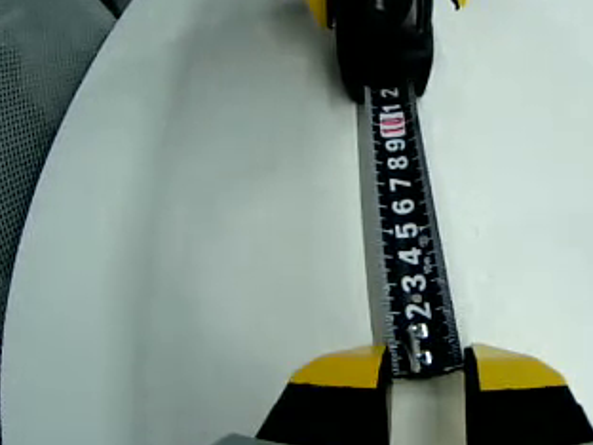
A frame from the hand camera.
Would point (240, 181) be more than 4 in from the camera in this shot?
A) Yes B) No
A)
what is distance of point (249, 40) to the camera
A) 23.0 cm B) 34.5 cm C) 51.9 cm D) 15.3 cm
A)
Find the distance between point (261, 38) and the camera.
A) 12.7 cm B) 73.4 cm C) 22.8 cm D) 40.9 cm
C)
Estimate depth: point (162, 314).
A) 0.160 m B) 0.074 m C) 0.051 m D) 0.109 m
A)
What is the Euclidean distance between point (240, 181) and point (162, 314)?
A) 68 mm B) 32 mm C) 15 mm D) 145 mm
A)
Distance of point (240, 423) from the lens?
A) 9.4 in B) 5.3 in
B)
